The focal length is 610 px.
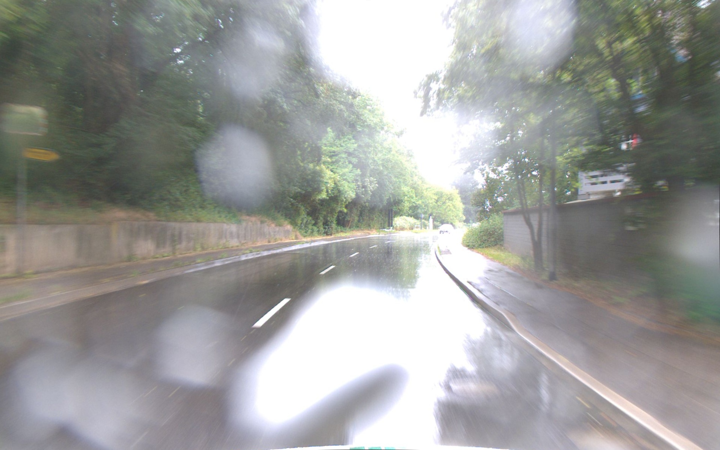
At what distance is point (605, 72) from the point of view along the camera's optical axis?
37.2 ft

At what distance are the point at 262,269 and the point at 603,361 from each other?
1114 inches

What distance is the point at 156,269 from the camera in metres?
15.7

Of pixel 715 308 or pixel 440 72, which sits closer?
pixel 715 308

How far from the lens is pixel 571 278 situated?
14507 millimetres

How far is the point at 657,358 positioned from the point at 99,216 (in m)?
14.5

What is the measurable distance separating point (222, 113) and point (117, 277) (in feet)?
77.8

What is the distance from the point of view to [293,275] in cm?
4310

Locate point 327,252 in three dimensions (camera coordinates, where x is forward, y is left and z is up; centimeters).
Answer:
(5439, 348, -270)

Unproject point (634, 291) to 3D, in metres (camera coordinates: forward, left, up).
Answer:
(10.37, -4.60, -1.14)

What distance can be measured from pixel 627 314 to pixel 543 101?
178 inches

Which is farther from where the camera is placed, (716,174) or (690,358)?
(716,174)

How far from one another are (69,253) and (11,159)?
2446mm

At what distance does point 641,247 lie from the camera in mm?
11556

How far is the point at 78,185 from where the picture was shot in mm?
18042

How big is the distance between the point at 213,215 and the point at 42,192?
10.9m

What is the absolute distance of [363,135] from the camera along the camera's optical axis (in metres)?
67.6

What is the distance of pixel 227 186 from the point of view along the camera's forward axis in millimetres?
29644

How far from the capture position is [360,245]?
223ft

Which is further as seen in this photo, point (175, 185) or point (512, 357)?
point (175, 185)

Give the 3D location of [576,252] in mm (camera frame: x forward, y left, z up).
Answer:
(16228, -5648, -803)

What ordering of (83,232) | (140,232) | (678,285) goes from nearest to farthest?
(678,285), (83,232), (140,232)

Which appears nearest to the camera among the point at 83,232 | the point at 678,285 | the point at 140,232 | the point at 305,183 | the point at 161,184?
the point at 678,285
